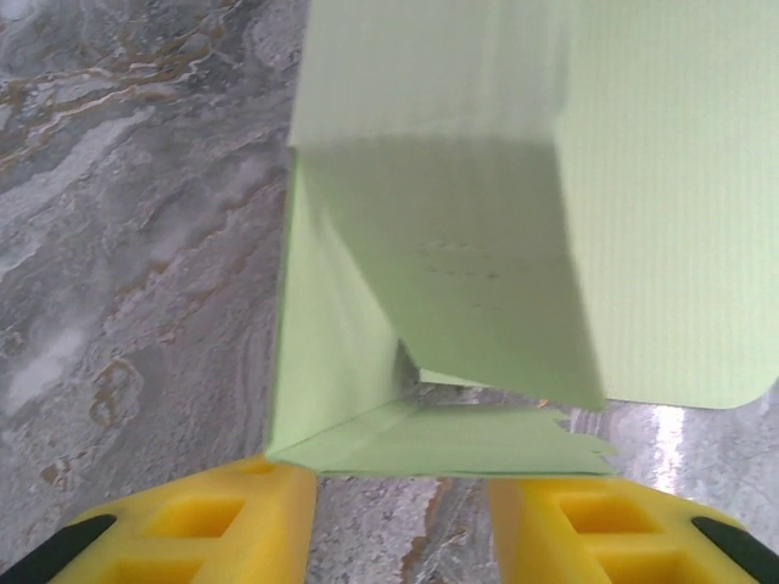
For the fingers to line up with the card at <487, 242>, the hand should shift 10 millimeters to the right.
